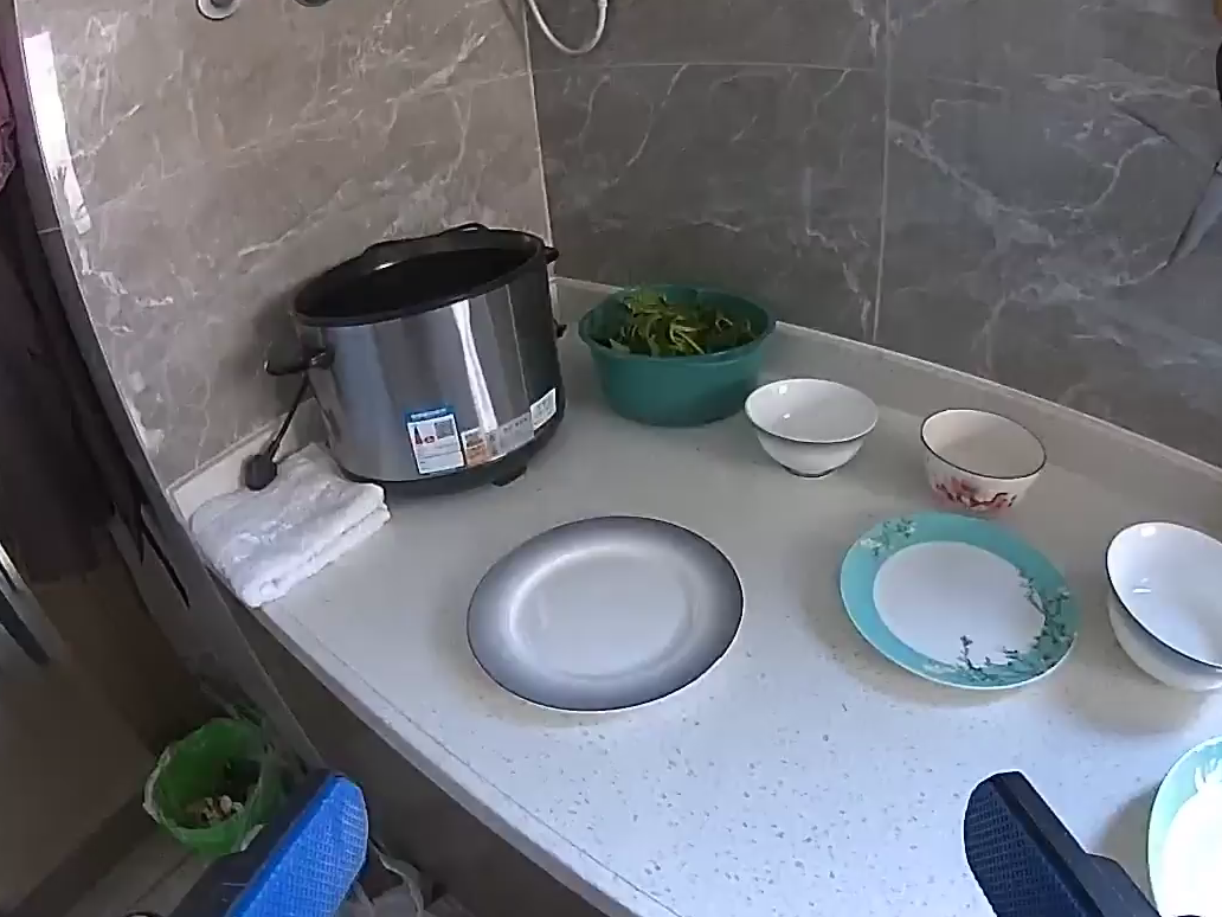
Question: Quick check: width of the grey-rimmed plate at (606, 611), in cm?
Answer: 20.0cm.

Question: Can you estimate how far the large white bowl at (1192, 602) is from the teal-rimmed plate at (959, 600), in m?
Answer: 0.213m.

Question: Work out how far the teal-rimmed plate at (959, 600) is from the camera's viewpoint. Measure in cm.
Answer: 52.7cm.

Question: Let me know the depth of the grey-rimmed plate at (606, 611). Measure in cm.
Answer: 54.2cm.

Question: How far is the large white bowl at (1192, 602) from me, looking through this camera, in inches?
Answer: 19.3in.

